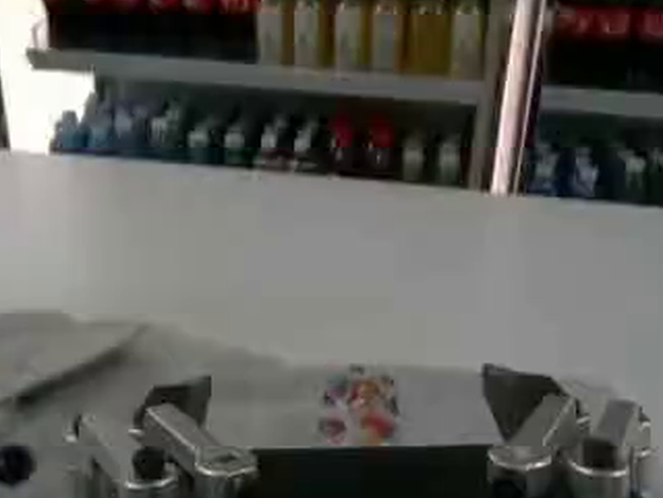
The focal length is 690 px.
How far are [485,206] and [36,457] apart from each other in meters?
0.378

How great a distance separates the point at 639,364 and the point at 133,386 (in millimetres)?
256

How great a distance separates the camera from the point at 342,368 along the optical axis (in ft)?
1.077

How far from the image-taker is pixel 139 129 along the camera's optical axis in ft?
4.603

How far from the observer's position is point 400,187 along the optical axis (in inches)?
22.22

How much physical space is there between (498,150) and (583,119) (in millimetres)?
350

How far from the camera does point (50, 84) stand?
2049mm

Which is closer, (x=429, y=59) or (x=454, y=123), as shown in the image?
(x=429, y=59)

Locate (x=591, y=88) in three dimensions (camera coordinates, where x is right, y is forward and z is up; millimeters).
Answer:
(463, 1215, 286)

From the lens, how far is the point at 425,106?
1469mm

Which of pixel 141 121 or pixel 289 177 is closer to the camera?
pixel 289 177

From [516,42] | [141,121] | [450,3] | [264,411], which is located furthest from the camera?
[141,121]

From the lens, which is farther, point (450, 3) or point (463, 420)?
point (450, 3)

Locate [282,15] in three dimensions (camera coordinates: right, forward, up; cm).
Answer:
(-9.0, 126.9, 43.2)

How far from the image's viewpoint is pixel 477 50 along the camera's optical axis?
124.1 centimetres

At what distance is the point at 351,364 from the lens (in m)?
0.344

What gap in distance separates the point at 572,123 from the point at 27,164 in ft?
3.852

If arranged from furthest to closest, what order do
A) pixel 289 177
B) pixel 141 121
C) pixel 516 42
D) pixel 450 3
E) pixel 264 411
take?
pixel 141 121, pixel 450 3, pixel 516 42, pixel 289 177, pixel 264 411

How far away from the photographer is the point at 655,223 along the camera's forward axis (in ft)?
1.733

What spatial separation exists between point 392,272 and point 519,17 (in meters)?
0.807

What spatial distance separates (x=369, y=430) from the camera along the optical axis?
0.292 metres

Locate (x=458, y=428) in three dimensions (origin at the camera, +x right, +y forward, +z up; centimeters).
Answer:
(5.5, 29.7, -7.7)

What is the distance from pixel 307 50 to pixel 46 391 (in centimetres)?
107.4
